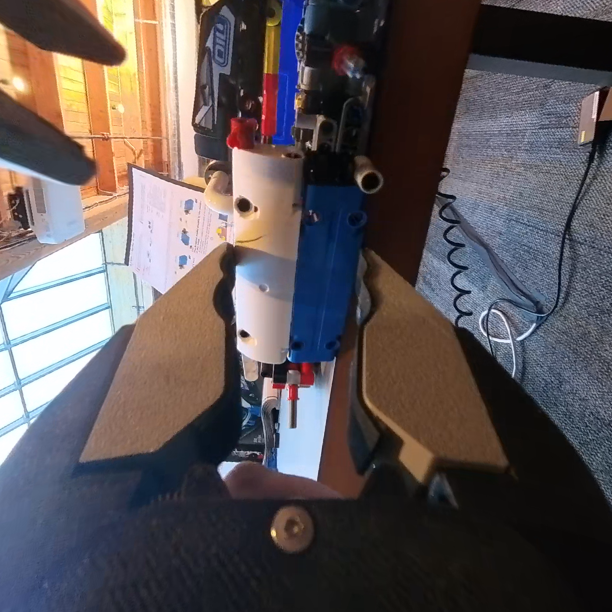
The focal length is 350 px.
depth to the lego model at [299, 249] ... 131 mm
camera range to the point at [327, 143] ... 121 mm
depth of the point at [447, 246] ... 1425 mm
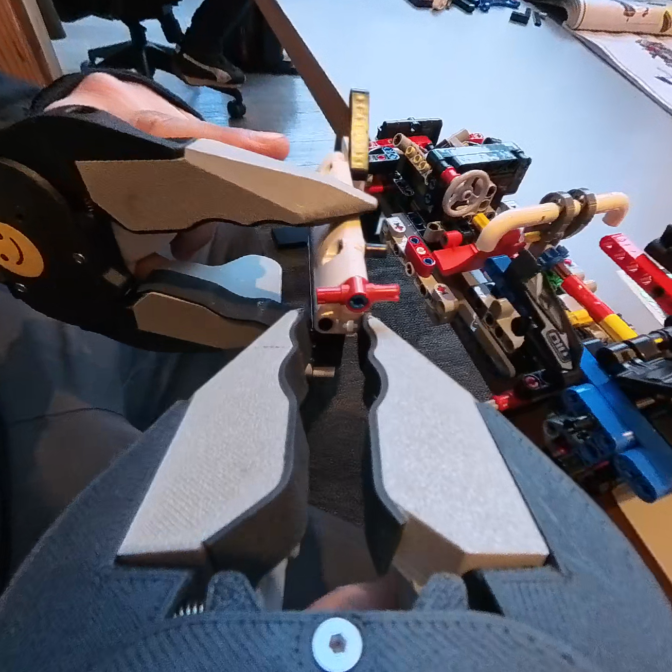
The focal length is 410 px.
depth to the large lego model at [510, 267] ... 160 mm
camera range to the red cross connector at [357, 292] ... 120 mm
depth of the grey table at [483, 81] ... 421 mm
